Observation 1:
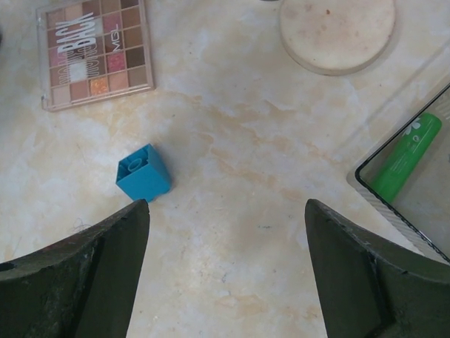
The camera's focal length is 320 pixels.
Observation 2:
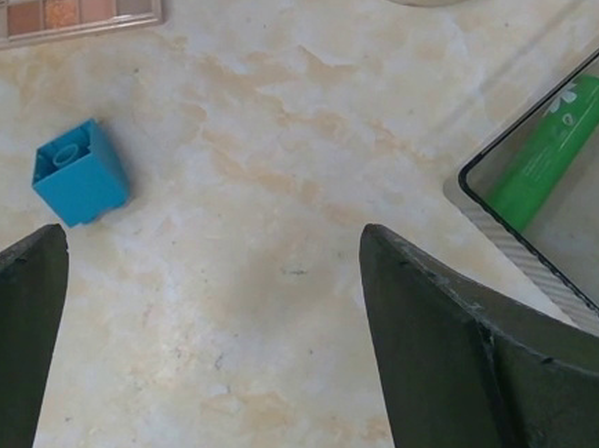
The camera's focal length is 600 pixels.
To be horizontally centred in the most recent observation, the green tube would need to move left.
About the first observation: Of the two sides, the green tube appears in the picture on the right.
